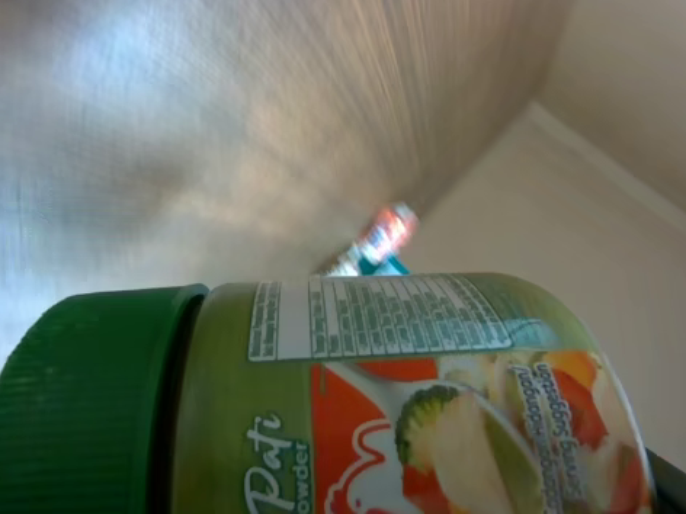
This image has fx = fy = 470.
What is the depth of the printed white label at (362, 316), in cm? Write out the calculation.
Physical size ≈ 3.9 cm
Opposite edges: (252, 320), (496, 313)
Size in the image = √((496 - 252)² + (320 - 313)²) = 244 px
Distance from the camera = focal length × physical size / size in the image = 470 × 3.9 / 244 = 7.5 cm
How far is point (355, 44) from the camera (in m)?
0.248
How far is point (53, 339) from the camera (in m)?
0.072
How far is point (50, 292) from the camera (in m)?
0.206
